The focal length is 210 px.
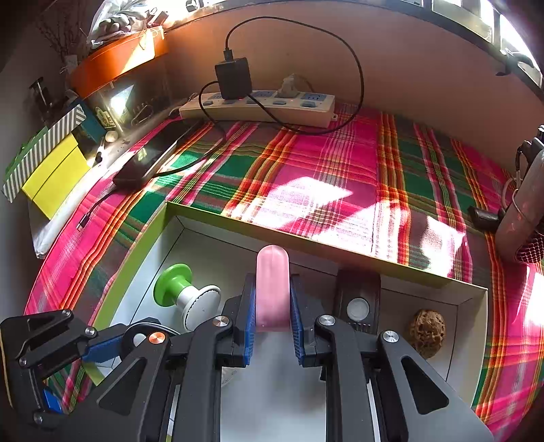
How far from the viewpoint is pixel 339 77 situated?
0.275 meters

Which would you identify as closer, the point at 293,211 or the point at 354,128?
the point at 293,211

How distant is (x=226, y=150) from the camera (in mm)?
239

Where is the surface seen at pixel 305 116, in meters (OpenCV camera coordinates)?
(0.046, -0.146, 0.242)

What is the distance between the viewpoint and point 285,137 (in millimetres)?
240

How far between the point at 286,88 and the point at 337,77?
0.107m

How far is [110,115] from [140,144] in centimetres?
14.3

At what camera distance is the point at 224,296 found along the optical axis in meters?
0.135

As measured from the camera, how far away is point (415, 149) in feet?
0.718

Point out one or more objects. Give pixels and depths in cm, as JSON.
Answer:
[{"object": "pink oblong bar", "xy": [272, 282], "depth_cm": 10.7}, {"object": "brown wrinkled nut", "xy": [427, 333], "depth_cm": 8.1}, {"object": "white power strip", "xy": [243, 113], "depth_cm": 27.1}, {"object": "dark phone", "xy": [149, 160], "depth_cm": 23.1}, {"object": "black charger", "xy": [232, 78], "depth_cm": 25.3}]

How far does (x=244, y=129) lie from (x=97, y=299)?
275mm

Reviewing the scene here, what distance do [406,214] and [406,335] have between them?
0.336 feet

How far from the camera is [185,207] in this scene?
140 millimetres

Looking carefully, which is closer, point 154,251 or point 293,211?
point 154,251

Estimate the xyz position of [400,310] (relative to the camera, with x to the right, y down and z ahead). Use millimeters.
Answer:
(87, 55, 113)

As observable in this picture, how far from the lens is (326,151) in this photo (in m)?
0.217

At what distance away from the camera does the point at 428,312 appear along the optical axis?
0.294 feet

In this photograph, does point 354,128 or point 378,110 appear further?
point 378,110
